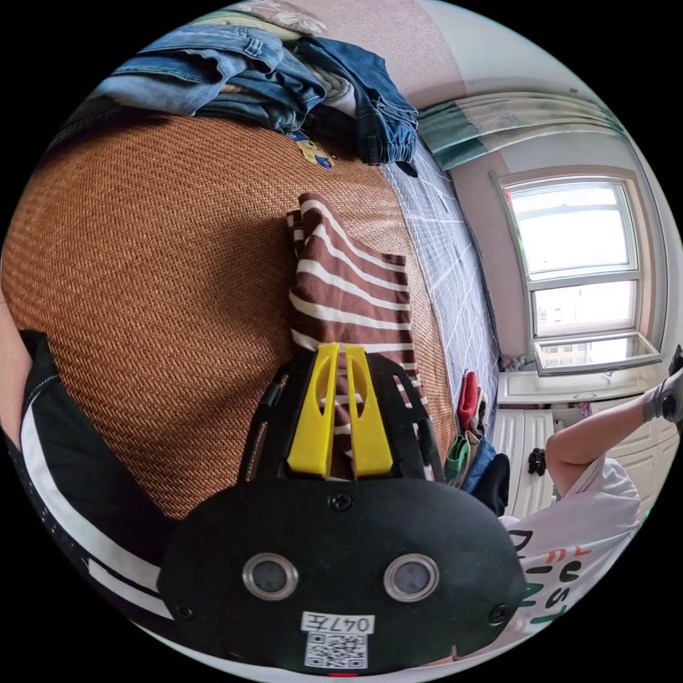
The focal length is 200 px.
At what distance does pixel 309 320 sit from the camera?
0.206 meters

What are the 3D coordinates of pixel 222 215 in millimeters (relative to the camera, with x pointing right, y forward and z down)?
(-132, 166, -142)

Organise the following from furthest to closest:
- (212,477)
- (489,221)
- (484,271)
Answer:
(484,271), (489,221), (212,477)

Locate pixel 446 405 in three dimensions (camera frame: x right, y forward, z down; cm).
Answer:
(40.2, 70.2, 23.2)

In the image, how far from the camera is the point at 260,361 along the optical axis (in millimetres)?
201

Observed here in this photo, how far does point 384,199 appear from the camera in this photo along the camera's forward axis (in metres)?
0.422

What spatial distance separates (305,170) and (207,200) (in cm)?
18.3

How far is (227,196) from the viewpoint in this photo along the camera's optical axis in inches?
6.47

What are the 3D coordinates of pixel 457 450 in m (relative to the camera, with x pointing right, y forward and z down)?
(0.500, 0.725, 0.462)

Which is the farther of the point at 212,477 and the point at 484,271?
the point at 484,271

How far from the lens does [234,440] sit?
6.82 inches

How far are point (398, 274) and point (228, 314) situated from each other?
0.342 metres

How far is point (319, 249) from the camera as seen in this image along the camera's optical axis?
0.635 feet

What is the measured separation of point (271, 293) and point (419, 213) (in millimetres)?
689

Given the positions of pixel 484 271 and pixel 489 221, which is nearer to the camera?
pixel 489 221

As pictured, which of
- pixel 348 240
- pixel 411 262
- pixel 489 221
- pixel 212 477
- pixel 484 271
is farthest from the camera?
pixel 484 271

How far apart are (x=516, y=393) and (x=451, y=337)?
6.381ft

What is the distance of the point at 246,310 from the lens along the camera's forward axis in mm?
191

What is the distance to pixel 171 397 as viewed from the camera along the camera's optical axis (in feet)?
0.434

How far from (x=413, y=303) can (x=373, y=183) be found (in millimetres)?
327

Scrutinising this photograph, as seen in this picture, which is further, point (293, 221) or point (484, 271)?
point (484, 271)

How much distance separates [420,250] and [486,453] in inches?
35.78

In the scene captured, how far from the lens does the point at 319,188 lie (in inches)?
10.51
